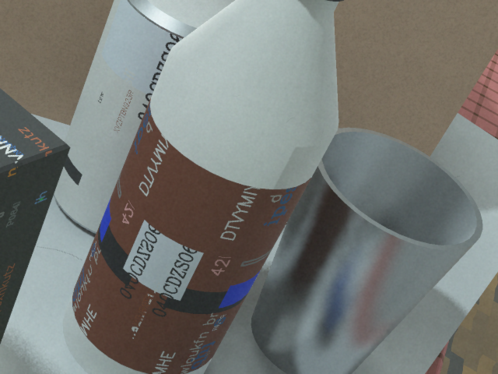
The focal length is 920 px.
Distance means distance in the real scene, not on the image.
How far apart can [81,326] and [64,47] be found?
17.1cm

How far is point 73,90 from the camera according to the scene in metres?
0.498

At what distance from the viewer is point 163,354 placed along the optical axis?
1.198 ft

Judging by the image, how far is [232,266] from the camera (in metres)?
0.342

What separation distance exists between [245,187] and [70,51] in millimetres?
203

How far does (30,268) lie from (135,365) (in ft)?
0.253

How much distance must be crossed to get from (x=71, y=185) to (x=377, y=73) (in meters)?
0.178

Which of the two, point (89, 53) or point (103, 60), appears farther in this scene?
point (89, 53)

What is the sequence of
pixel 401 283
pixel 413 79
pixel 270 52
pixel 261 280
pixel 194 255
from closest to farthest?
pixel 270 52
pixel 194 255
pixel 401 283
pixel 261 280
pixel 413 79

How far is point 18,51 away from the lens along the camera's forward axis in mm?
482

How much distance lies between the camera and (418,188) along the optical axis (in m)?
0.430

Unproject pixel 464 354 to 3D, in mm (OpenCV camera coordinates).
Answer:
(455, 353, 1936)

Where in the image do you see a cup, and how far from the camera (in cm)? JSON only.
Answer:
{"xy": [356, 259], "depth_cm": 37.4}

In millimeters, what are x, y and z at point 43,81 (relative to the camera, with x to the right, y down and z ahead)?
(-111, -57, 494)

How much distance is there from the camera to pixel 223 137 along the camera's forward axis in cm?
30.7

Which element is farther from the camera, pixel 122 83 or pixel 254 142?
pixel 122 83

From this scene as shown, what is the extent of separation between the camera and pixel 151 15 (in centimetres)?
38.3

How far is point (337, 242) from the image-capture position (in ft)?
1.232
